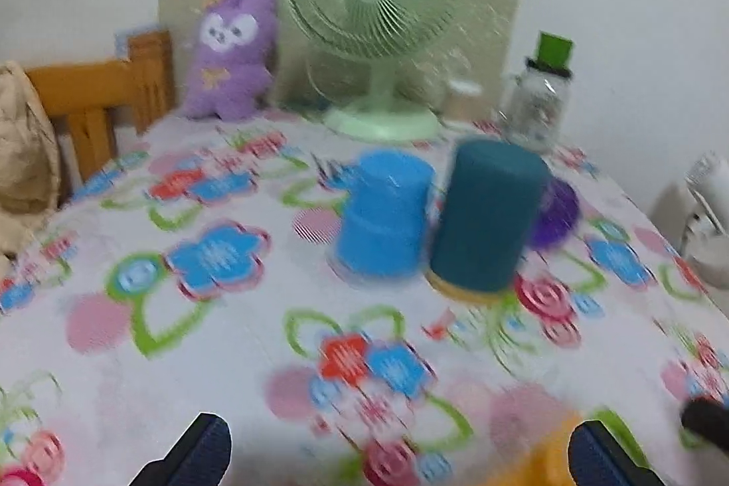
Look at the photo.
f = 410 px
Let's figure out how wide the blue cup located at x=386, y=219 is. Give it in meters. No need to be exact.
Best guess: 0.06 m.

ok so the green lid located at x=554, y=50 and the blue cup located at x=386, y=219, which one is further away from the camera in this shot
The green lid is further.

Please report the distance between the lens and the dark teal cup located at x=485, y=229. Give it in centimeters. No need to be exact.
Somewhere near 26 cm.

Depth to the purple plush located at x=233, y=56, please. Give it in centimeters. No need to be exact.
I'd say 48 cm.

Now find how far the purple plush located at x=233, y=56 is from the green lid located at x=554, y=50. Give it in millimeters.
approx 462 mm

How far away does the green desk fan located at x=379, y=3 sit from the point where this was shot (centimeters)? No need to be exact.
Somewhere near 36 cm.

